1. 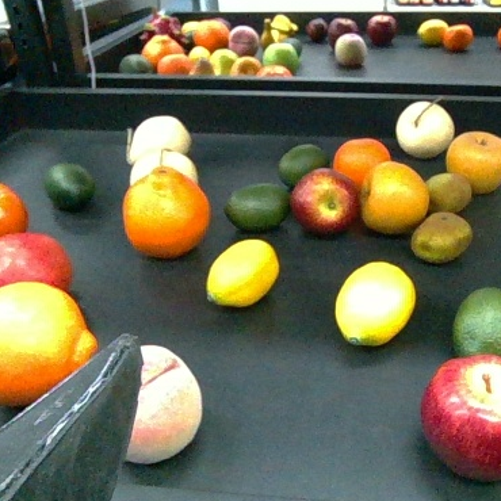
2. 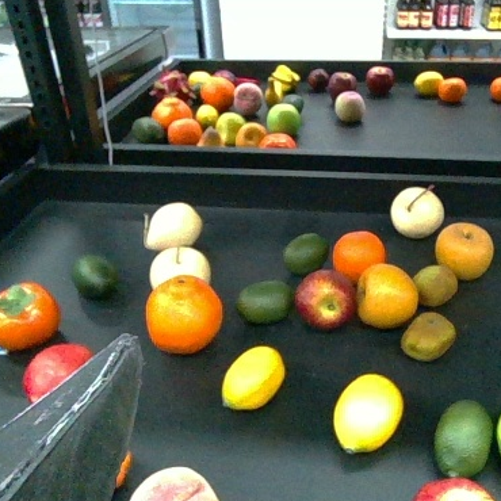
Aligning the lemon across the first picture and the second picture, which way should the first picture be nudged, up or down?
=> Down.
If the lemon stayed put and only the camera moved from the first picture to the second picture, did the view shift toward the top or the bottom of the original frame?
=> The top.
